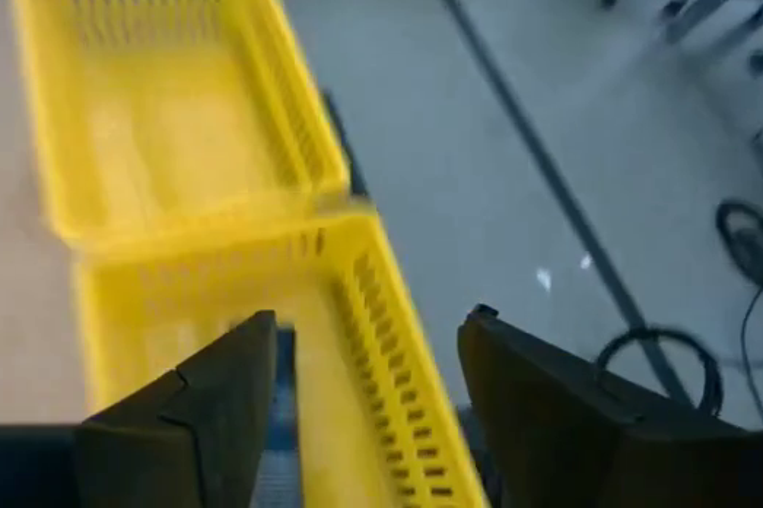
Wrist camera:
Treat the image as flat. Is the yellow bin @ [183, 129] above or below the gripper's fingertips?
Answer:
Above.
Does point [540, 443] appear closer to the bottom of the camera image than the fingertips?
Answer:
Yes.
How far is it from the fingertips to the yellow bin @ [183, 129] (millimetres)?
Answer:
186mm.
